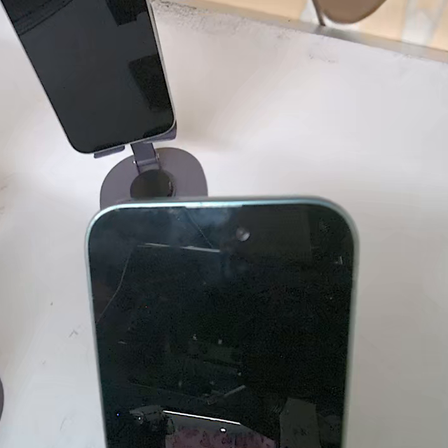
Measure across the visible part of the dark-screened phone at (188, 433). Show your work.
True size ≈ 7.1 cm
Opposite edges: (105, 433), (342, 433)
Apparent size = 342 - 105 = 237 px
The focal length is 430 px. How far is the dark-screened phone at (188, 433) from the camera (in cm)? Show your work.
Distance from the camera = focal length * true size / apparent size = 430 * 7.1 / 237 = 12.9 cm
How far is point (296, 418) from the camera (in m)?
0.122
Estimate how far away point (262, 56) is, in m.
0.371
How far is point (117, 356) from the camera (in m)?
0.127
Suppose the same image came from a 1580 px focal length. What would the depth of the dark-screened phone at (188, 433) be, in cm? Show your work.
Distance from the camera = focal length * true size / apparent size = 1580 * 7.1 / 237 = 47.3 cm
